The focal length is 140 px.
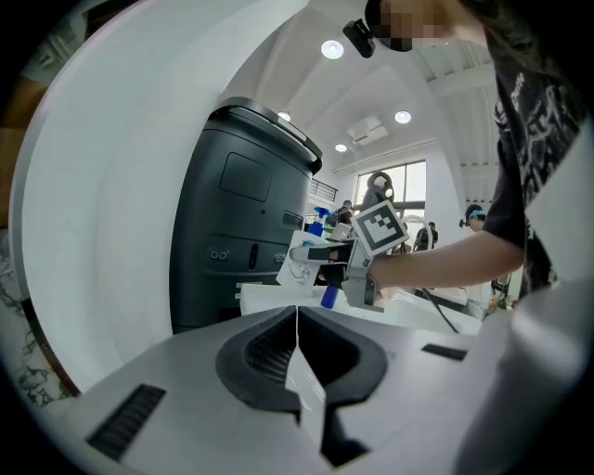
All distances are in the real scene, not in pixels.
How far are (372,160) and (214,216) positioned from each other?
6.830 meters

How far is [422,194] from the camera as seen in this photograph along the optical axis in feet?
12.595

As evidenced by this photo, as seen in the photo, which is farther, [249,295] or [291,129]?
[291,129]

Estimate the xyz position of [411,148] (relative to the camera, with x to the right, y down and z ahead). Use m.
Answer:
(4.083, -3.163, 3.650)

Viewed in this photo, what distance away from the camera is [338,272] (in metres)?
0.259

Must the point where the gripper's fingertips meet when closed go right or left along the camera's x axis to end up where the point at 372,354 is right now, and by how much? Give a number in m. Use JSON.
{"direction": "right", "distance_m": 0.023}

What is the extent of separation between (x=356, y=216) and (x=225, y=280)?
416 millimetres

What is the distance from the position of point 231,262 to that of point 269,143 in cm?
42.7

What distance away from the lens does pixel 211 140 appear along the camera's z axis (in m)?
0.333

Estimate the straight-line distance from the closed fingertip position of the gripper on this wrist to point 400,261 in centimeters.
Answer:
16.9

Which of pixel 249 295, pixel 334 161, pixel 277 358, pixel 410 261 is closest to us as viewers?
pixel 277 358

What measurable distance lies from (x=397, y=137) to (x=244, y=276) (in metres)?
6.515

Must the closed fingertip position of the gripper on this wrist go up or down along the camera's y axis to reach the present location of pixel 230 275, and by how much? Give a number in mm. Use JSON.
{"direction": "down", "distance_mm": 68}

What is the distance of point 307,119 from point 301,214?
6.052 metres

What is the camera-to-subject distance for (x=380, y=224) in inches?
7.15

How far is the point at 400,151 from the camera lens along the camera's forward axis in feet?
13.162

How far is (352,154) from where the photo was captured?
5.747m

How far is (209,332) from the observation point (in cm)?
5.8

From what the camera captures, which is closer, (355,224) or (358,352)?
(358,352)

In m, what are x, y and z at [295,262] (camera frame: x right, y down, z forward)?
(-0.002, 0.048, 0.268)

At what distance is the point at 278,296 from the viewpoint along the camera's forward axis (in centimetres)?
32.7

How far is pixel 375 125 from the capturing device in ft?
12.817

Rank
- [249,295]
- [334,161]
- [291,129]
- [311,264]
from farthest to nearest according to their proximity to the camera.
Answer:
[334,161]
[291,129]
[249,295]
[311,264]

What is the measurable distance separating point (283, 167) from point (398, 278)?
496mm

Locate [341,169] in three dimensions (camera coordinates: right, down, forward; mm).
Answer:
(2201, -3400, 6387)

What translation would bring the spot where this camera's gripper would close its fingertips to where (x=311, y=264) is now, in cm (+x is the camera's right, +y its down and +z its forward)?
(2.0, -0.1, 15.2)

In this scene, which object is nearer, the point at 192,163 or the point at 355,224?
the point at 355,224
